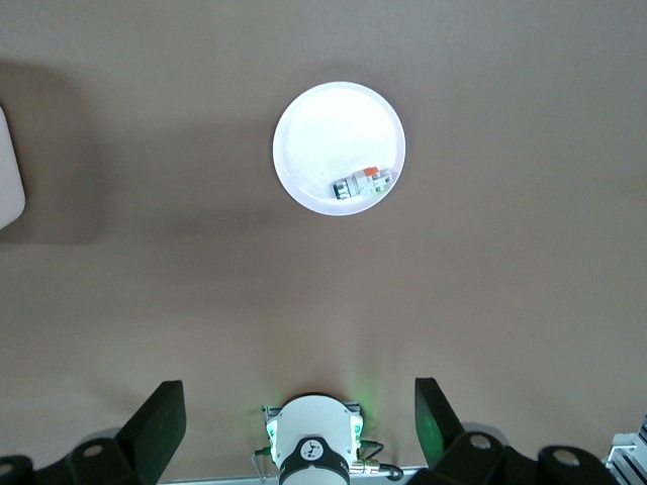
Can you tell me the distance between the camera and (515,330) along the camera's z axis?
27.39 inches

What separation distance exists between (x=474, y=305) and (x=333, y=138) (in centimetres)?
37.4

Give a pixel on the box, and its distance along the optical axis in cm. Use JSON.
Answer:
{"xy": [9, 172], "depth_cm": 52.6}

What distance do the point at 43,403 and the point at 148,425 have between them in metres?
0.816

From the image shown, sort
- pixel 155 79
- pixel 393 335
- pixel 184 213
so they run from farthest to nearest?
pixel 393 335, pixel 184 213, pixel 155 79

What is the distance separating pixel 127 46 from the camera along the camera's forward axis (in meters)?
0.499

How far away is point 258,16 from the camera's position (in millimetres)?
490

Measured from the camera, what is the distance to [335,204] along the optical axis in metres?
0.580

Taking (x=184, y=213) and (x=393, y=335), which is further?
(x=393, y=335)

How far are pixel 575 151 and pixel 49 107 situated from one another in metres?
0.744

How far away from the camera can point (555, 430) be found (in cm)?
80.1

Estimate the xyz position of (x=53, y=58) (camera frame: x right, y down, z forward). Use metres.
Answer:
(-0.353, -0.241, 0.501)

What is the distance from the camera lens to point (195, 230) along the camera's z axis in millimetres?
603

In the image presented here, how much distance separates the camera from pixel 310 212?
59.6 cm

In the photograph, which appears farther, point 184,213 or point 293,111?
point 184,213

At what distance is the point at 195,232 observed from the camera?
0.604 m

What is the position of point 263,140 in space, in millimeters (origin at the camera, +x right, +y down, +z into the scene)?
(-88, -146, 552)

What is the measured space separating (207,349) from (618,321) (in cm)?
73.4
